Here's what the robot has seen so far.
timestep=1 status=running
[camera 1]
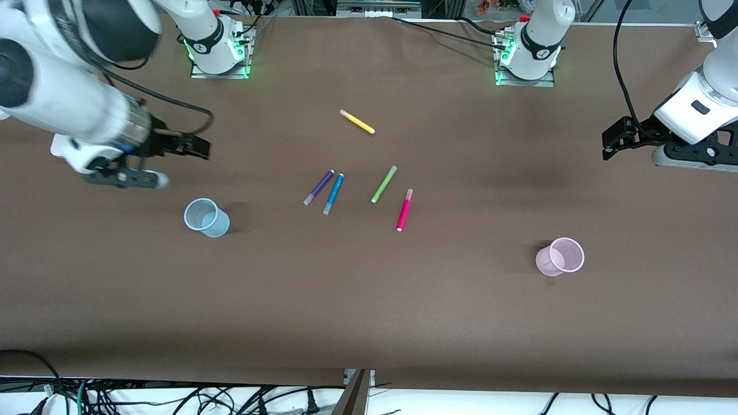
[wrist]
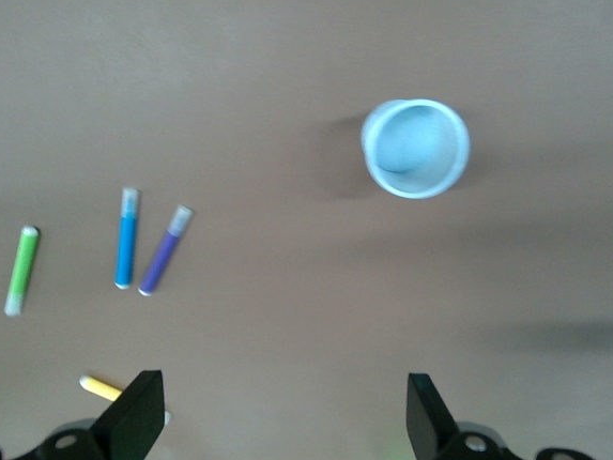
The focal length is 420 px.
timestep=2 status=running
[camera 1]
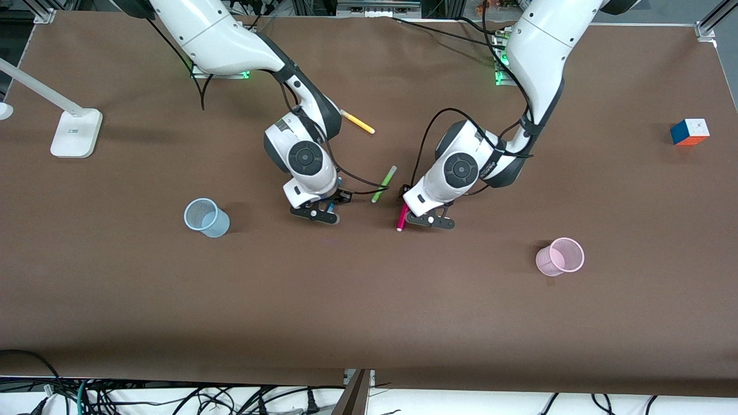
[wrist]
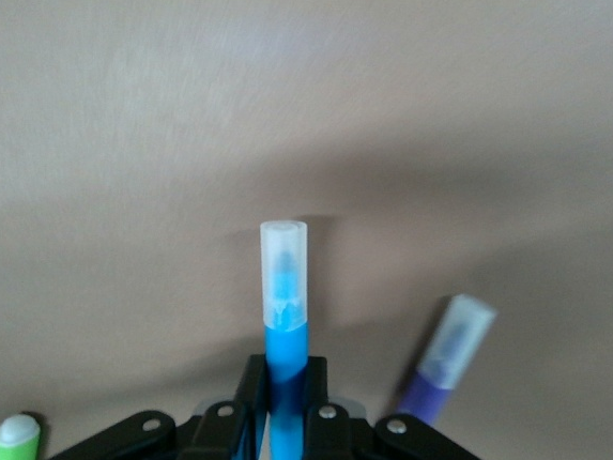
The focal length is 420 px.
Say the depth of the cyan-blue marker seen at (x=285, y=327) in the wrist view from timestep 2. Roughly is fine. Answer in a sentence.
Relative to the camera, the cyan-blue marker seen at (x=285, y=327) in the wrist view from timestep 2 sits at a depth of 14 centimetres.
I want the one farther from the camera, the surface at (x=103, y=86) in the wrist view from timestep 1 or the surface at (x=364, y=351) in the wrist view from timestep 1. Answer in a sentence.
Looking at the surface at (x=103, y=86) in the wrist view from timestep 1 and the surface at (x=364, y=351) in the wrist view from timestep 1, the one further back is the surface at (x=364, y=351) in the wrist view from timestep 1.
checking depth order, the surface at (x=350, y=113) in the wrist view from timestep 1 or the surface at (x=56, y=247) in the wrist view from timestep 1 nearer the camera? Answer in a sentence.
Of the surface at (x=56, y=247) in the wrist view from timestep 1 and the surface at (x=350, y=113) in the wrist view from timestep 1, the one nearer the lens is the surface at (x=350, y=113) in the wrist view from timestep 1.
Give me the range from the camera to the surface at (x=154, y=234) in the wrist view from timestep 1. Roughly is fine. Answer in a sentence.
The surface at (x=154, y=234) in the wrist view from timestep 1 appears at a camera distance of 52 centimetres.
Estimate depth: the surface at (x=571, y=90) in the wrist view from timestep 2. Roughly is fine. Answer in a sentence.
The surface at (x=571, y=90) in the wrist view from timestep 2 has a depth from the camera of 15 centimetres.
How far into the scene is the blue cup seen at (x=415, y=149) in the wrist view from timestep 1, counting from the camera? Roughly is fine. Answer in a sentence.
From the lens, the blue cup seen at (x=415, y=149) in the wrist view from timestep 1 is about 47 centimetres away.
